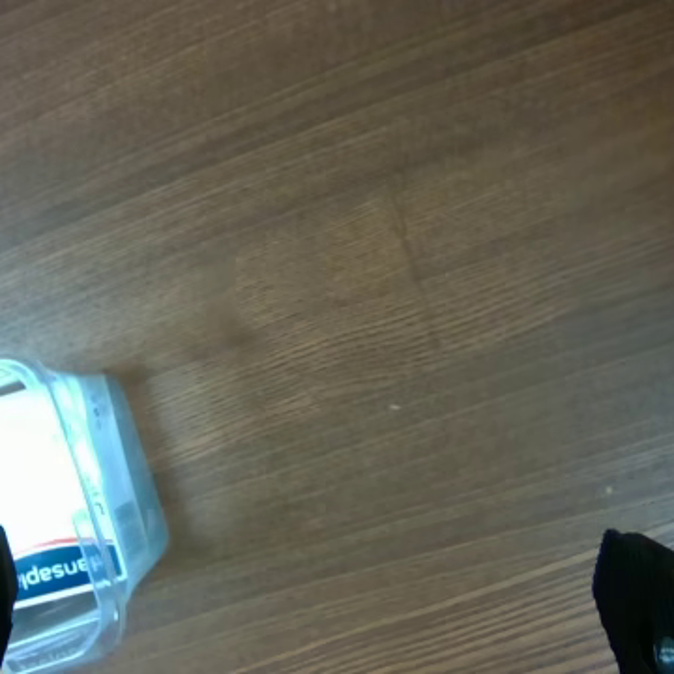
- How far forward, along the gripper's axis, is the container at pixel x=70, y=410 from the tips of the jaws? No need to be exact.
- Around 19 cm.
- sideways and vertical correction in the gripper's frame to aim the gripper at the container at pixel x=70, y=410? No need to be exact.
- Left 13 cm / down 9 cm.
